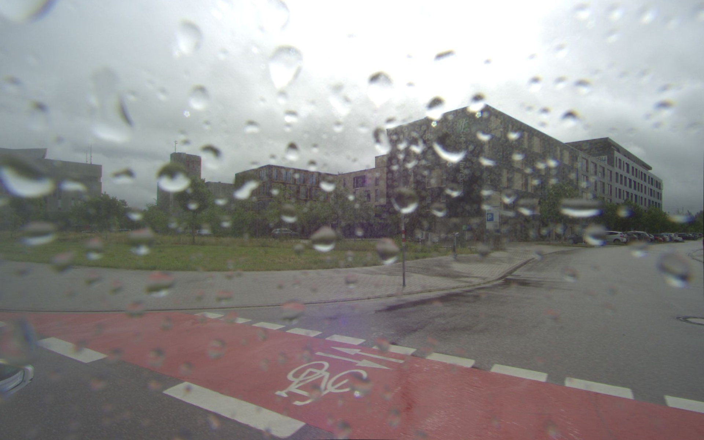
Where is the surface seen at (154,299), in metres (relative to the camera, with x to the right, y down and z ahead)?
(-4.07, 1.44, 7.39)

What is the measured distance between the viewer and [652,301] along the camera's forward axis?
7.61 metres

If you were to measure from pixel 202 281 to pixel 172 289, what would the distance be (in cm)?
121

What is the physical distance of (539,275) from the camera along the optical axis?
12.5 m

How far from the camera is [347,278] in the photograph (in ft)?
34.0

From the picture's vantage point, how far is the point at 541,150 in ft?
183

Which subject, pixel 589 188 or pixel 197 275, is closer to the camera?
pixel 197 275

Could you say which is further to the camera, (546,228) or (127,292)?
(546,228)

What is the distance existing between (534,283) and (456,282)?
259 centimetres

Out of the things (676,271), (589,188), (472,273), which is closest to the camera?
(472,273)

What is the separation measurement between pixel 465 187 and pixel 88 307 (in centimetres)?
4299

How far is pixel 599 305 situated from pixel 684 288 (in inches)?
188

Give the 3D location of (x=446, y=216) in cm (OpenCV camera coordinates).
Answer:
(1222, -126, 4669)

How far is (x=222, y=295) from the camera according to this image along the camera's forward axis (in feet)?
25.4

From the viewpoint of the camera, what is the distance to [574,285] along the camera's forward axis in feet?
32.2

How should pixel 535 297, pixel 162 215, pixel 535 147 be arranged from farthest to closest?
1. pixel 162 215
2. pixel 535 147
3. pixel 535 297

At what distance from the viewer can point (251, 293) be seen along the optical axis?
7991 mm

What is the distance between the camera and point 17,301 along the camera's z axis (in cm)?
725

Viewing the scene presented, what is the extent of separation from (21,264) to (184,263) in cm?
594

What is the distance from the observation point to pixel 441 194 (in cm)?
4774

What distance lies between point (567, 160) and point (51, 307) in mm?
71718

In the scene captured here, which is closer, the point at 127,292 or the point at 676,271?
the point at 127,292

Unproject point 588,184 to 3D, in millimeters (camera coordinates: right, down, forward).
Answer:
(46579, -7965, 70955)
